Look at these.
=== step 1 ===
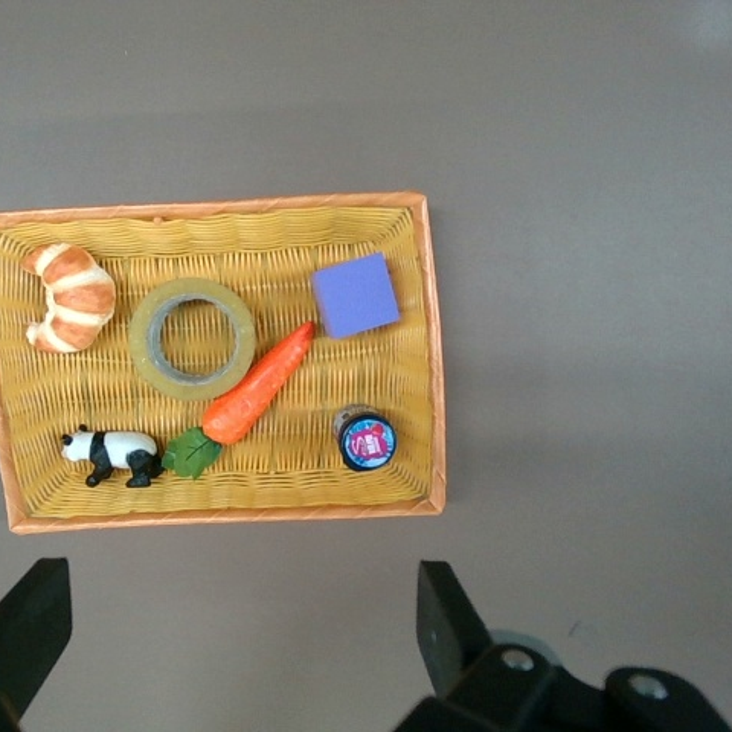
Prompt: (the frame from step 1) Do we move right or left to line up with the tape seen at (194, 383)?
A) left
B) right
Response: A) left

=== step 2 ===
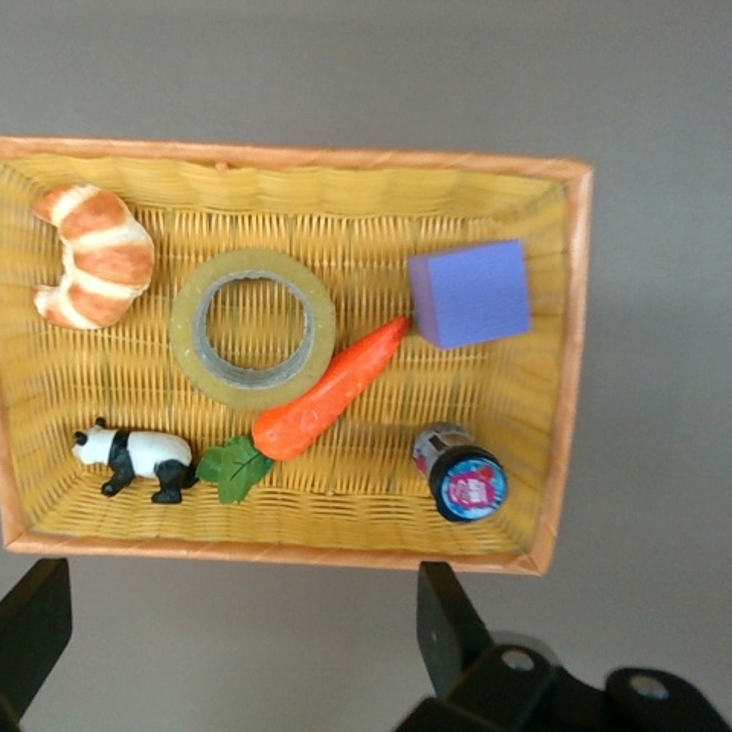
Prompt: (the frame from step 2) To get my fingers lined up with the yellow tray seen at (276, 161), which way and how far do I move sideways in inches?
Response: right by 0.3 inches

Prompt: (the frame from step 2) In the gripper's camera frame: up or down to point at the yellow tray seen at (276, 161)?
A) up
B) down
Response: A) up

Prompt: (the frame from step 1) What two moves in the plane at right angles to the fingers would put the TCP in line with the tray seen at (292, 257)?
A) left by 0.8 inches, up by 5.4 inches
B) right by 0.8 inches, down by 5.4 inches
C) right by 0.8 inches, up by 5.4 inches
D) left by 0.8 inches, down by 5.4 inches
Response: C) right by 0.8 inches, up by 5.4 inches

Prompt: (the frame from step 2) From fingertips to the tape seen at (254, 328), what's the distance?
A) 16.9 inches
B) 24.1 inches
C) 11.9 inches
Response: C) 11.9 inches

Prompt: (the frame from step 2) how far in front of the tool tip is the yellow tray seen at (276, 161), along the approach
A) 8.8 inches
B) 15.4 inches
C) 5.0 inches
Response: A) 8.8 inches

